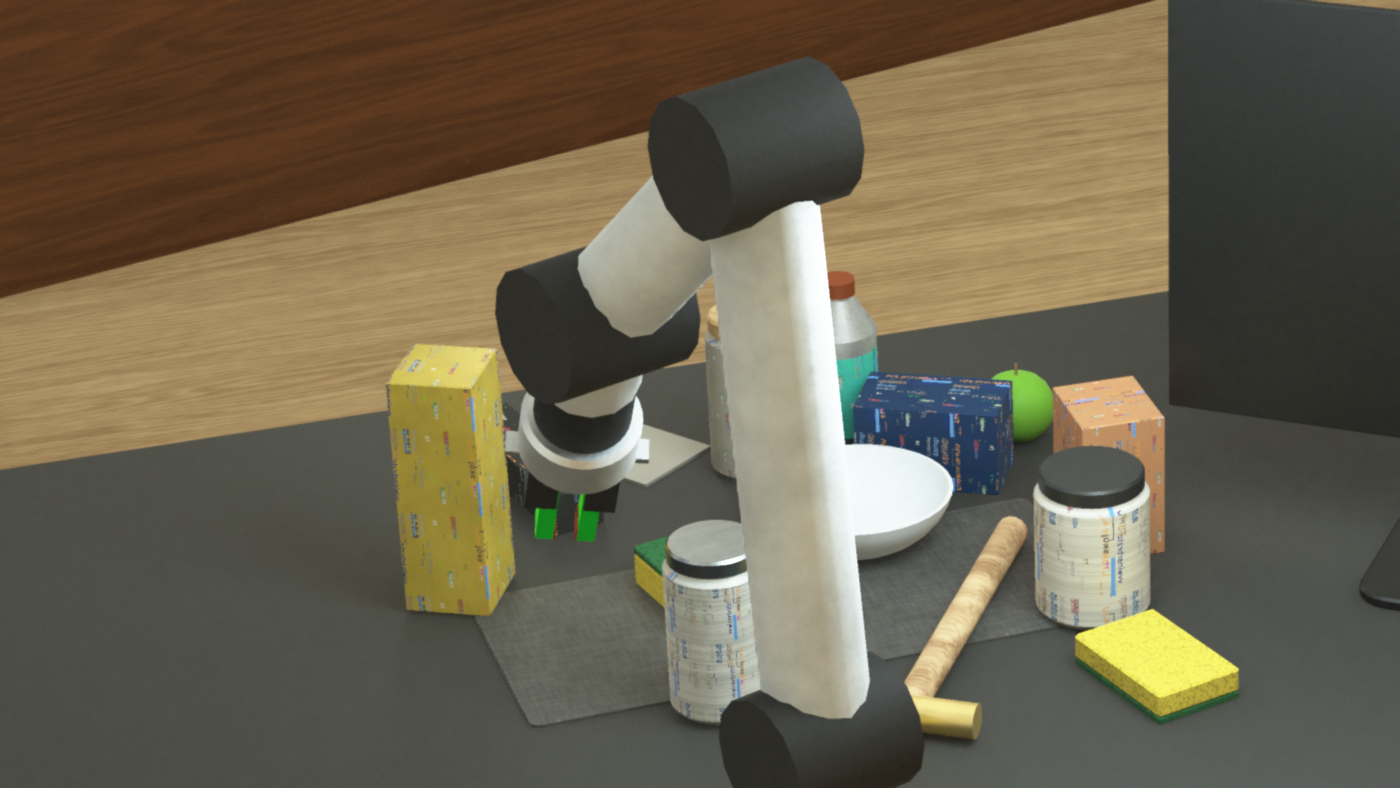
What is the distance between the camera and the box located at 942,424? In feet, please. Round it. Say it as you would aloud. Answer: eleven feet
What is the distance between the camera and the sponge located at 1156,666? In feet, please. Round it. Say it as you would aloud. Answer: ten feet
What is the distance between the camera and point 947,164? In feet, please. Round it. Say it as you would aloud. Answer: twenty-one feet
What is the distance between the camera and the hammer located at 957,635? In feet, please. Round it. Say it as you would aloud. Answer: ten feet
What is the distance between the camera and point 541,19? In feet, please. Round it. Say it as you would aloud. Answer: twenty-one feet
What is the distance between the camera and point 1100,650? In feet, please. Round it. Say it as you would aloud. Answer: ten feet
